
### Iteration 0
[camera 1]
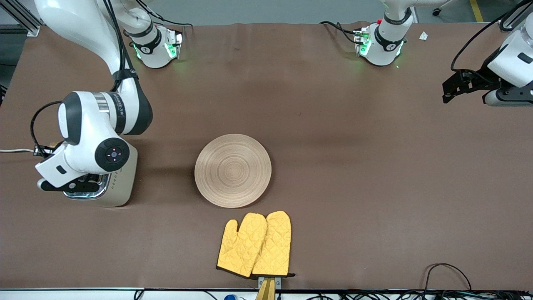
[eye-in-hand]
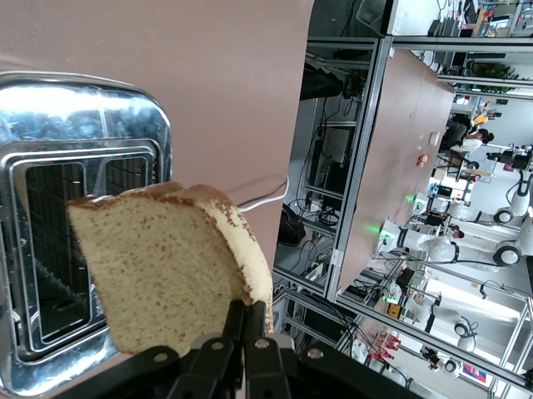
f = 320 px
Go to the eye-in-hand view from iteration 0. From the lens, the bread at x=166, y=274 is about 0.167 meters away.
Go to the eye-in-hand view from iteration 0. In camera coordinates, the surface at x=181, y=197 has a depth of 0.146 meters.

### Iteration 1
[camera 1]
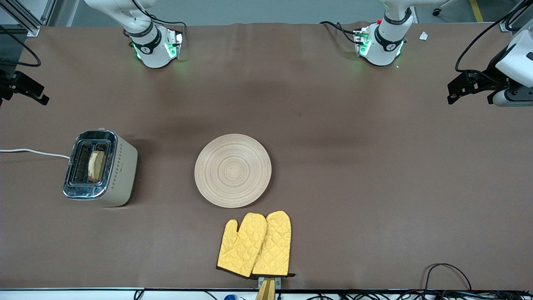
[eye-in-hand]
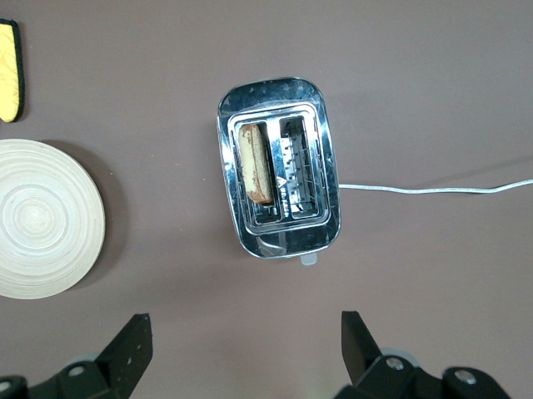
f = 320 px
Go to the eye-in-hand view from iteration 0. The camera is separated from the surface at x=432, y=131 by 2.462 meters.
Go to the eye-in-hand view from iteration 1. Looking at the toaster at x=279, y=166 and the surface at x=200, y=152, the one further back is the surface at x=200, y=152.
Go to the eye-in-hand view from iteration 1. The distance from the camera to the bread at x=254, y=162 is 0.444 meters.
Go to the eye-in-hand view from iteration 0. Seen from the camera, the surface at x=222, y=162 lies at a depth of 0.618 meters.
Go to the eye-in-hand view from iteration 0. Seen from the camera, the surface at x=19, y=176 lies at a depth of 0.196 meters.
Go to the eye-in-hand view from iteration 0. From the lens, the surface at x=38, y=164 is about 0.202 meters away.
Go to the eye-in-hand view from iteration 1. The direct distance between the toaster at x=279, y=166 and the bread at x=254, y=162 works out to 0.035 meters.
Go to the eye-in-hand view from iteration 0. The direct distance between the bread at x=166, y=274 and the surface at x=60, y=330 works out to 0.154 meters.
